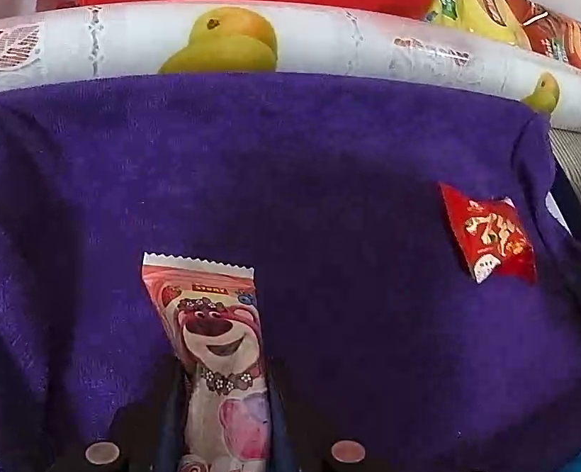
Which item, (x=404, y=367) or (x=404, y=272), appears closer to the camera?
(x=404, y=367)

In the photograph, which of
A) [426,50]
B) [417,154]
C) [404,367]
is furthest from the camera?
[417,154]

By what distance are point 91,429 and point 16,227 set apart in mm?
75

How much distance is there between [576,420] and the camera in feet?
0.62

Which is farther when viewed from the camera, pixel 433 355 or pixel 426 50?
pixel 426 50

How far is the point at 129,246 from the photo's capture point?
6.49 inches

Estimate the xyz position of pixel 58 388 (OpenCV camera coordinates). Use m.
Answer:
(-0.078, 0.052, 0.126)

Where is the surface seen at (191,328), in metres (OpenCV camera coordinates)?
(-0.026, 0.024, 0.111)

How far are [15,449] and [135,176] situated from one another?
123 mm

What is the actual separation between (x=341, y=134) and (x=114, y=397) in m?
0.17

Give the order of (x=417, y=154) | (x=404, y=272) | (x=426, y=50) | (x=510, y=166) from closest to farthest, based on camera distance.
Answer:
(x=404, y=272) → (x=426, y=50) → (x=417, y=154) → (x=510, y=166)

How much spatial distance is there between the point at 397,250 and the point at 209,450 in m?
0.14

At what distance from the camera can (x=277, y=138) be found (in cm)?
21.0

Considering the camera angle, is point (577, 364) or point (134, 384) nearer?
point (134, 384)

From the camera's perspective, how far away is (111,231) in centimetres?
16.5

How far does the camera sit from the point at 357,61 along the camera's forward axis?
208 millimetres

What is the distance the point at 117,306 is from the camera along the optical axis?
5.97 inches

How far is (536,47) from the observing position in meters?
0.37

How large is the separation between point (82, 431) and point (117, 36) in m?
0.15

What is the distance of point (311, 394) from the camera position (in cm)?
16.0

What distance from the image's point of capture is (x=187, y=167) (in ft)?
0.63

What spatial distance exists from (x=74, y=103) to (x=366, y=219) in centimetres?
14.4

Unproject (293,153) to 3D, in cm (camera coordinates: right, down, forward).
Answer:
(0.2, -4.1, 21.4)
